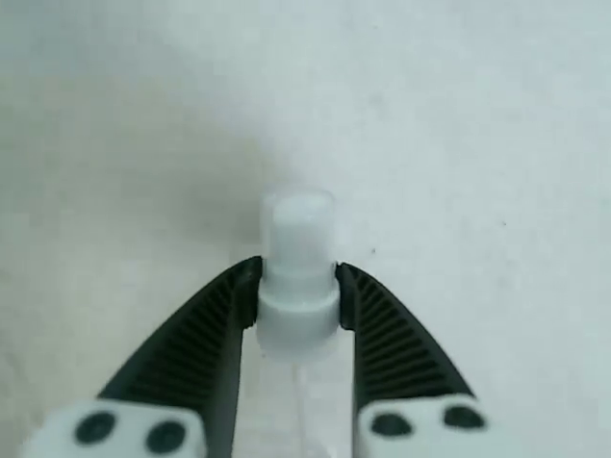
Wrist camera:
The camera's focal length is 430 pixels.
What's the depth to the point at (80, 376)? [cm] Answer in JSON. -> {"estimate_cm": 18.3}
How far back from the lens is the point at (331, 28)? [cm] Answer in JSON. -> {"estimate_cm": 11.7}
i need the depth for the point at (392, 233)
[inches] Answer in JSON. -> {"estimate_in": 5.7}
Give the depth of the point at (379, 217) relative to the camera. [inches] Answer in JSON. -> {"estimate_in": 5.6}
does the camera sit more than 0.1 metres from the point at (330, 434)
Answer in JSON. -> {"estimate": true}
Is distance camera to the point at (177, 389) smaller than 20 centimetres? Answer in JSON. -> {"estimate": true}
